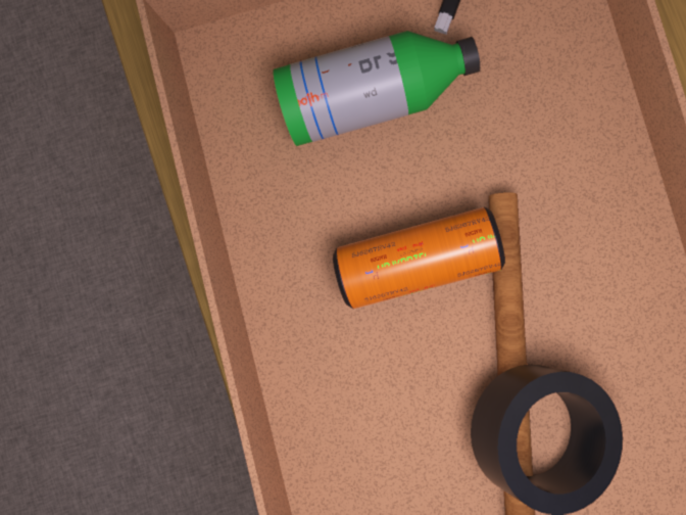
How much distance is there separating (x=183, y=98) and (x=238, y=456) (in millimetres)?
1102

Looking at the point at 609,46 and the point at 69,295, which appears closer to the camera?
the point at 609,46

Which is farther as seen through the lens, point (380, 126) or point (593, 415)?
point (380, 126)

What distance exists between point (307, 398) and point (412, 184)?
0.695 feet

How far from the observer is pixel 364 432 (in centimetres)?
57.1

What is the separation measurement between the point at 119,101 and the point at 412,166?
1.223 m

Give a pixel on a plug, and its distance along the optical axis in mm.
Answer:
(446,14), 578 mm

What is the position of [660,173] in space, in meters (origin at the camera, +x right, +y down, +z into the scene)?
(0.277, -0.073, 0.557)

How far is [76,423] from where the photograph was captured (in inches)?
61.32

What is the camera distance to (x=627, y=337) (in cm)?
55.1

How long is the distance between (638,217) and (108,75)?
140.3 cm

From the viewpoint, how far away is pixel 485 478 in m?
0.556

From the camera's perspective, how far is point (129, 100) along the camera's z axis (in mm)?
1602

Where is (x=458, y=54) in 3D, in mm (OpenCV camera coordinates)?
(97, -169, 539)

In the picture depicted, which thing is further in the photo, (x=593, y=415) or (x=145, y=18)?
(x=145, y=18)

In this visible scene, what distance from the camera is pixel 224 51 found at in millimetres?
611

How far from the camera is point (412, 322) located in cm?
57.3

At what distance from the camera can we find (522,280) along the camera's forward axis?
550 millimetres

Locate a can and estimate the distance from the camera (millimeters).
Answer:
(419,258), 509 millimeters
